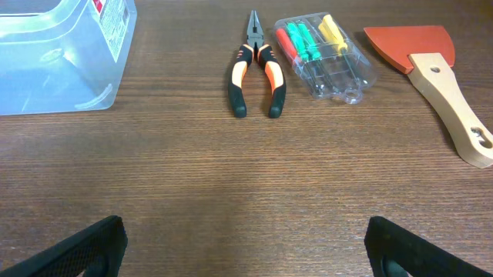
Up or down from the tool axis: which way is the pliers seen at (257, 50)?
up
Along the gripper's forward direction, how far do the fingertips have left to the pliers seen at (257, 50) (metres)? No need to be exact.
about 0.22 m
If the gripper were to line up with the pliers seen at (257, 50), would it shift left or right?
right
